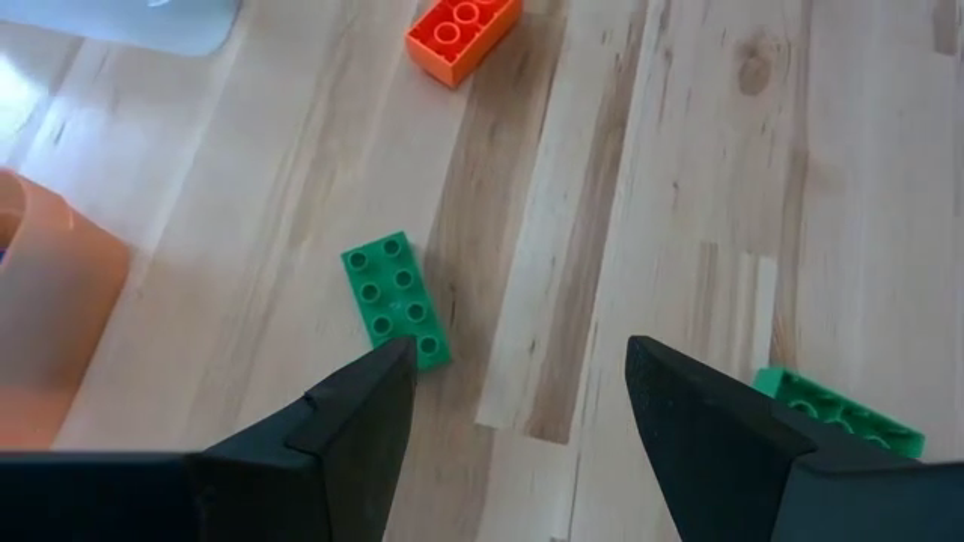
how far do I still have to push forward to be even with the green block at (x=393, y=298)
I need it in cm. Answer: That'd be 10.6 centimetres.
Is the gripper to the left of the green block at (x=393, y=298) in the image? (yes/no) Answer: no
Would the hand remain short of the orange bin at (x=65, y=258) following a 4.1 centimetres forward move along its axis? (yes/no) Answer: yes
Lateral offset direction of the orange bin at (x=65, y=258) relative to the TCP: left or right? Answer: Left.
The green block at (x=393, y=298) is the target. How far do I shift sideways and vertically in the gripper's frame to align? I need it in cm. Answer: Move the gripper 5.2 centimetres left and 2.9 centimetres down.
